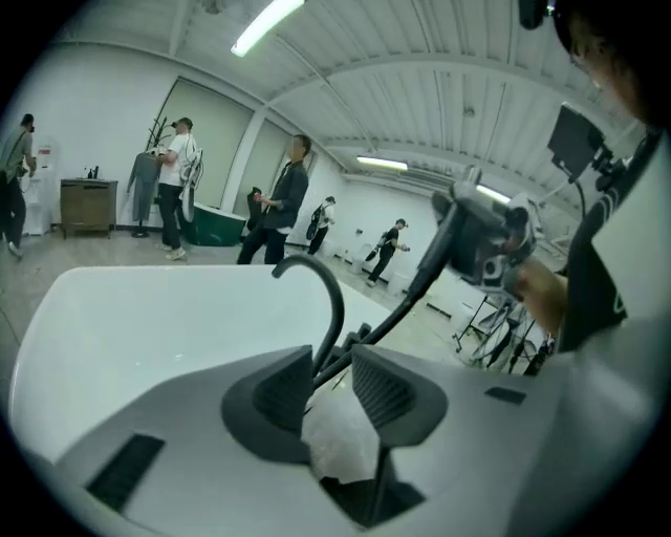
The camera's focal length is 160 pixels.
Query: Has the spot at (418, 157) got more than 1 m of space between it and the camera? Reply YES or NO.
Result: YES
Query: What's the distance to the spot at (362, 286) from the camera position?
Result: 2.95 m
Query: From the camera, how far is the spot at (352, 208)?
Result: 4.30 m
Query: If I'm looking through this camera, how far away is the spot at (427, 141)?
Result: 1.87 m
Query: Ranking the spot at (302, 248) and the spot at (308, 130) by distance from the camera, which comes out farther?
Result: the spot at (302, 248)
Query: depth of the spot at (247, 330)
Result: 0.74 m
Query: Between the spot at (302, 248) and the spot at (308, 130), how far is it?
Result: 2.76 m
